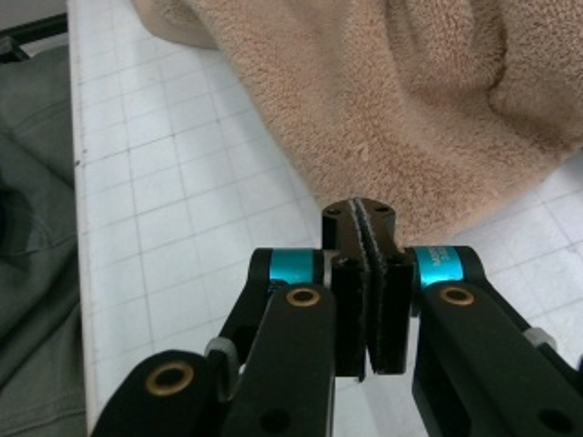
In this image, the depth of the spot at pixel (283, 254) is roughly eighty-nine millimetres.
In this image, the depth of the spot at pixel (416, 144) is roughly one hundred sixty-one millimetres.
In this image, the depth of the towel near (436, 82) is roughly one hundred sixty-four millimetres.
In this image, the depth of the spot at pixel (474, 81) is roughly one hundred sixty millimetres.
In this image, the depth of the spot at pixel (469, 101) is roughly one hundred sixty-nine millimetres.
In this image, the depth of the spot at pixel (421, 111) is roughly one hundred seventy-one millimetres.
